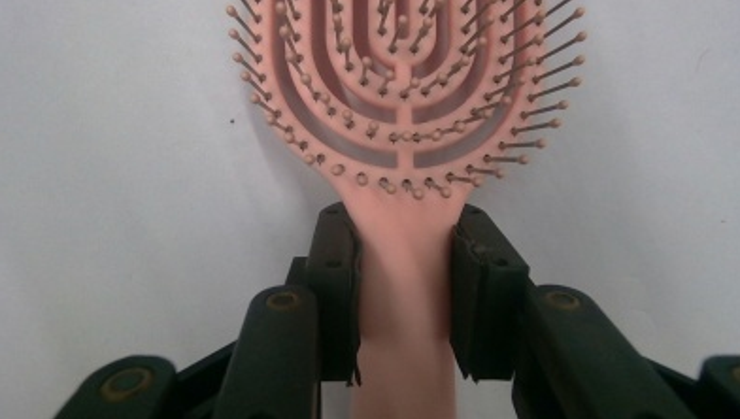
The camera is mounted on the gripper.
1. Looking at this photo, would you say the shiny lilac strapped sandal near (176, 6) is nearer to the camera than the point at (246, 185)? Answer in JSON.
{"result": null}
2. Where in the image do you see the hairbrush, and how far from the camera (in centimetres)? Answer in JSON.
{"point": [404, 95], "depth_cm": 7.8}
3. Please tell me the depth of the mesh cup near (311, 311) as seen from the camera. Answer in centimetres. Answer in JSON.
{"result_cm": null}
